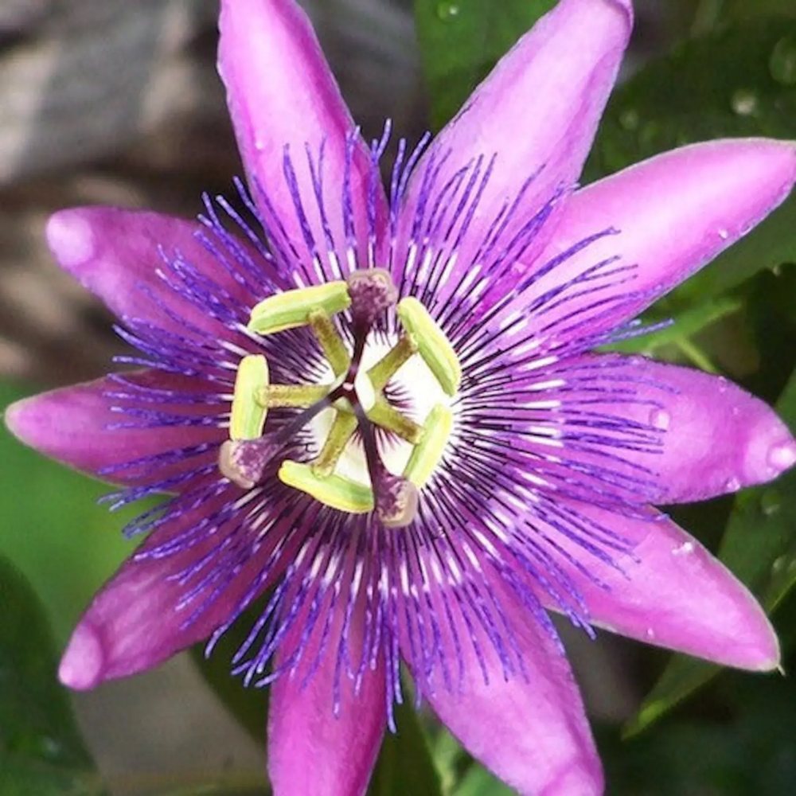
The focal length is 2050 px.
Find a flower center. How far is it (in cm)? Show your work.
Location: (348, 399)
Edges: (319, 500), (386, 273)
Apparent size = √((386 - 319)² + (500 - 273)²) = 237 px
Real size ≈ 2.8 cm
Distance from the camera = focal length × real size / apparent size = 2050 × 2.8 / 237 = 24.2 cm
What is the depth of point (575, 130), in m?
0.253
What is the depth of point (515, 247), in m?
0.253
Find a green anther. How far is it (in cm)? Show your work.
Location: (298, 307)
Edges: (248, 323), (347, 291)
Apparent size = √((347 - 248)² + (323 - 291)²) = 104 px
Real size ≈ 1.2 cm
Distance from the camera = focal length × real size / apparent size = 2050 × 1.2 / 104 = 23.7 cm
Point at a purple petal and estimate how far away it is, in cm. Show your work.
Location: (670, 592)
Edges: (559, 533), (778, 656)
Apparent size = √((778 - 559)² + (656 - 533)²) = 251 px
Real size ≈ 3.1 cm
Distance from the camera = focal length × real size / apparent size = 2050 × 3.1 / 251 = 25.3 cm
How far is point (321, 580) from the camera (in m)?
0.256
